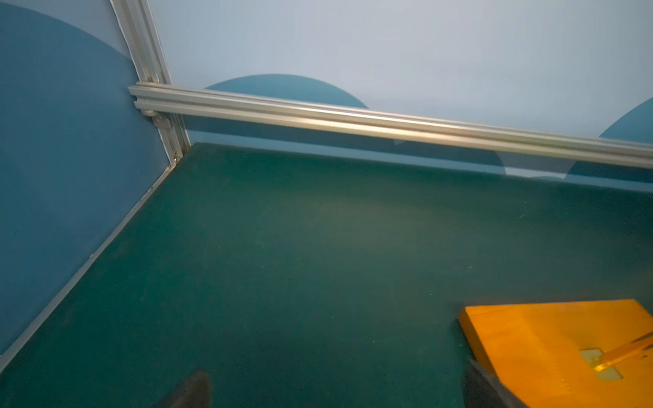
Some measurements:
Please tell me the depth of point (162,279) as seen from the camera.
roughly 25 cm

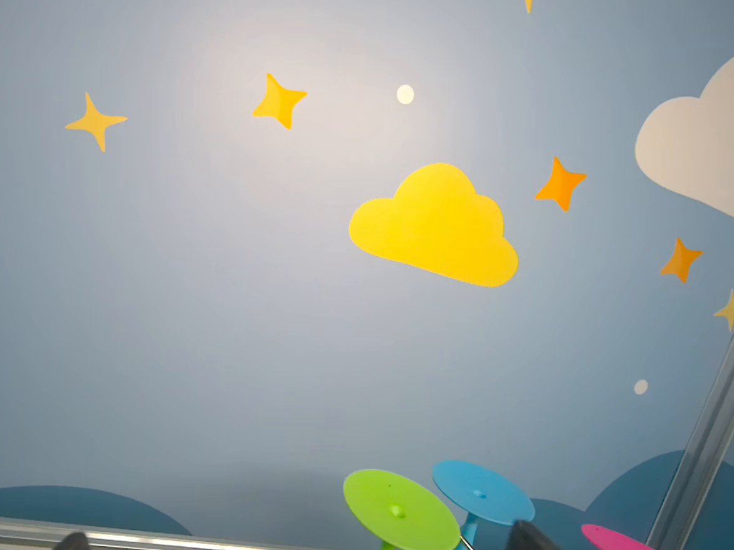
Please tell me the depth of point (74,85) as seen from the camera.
roughly 40 cm

